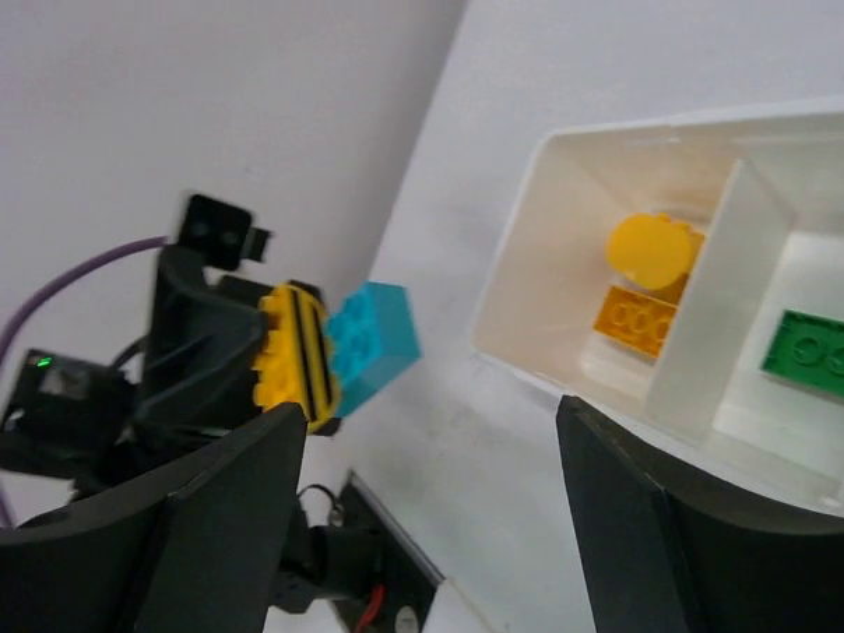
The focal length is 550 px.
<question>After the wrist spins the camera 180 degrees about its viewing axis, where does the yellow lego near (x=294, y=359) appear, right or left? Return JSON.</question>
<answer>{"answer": "right"}</answer>
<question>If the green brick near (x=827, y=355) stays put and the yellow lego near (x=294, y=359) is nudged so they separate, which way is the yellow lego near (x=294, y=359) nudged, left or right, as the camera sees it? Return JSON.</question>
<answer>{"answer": "left"}</answer>
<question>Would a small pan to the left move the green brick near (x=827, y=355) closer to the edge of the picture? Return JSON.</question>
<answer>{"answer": "yes"}</answer>
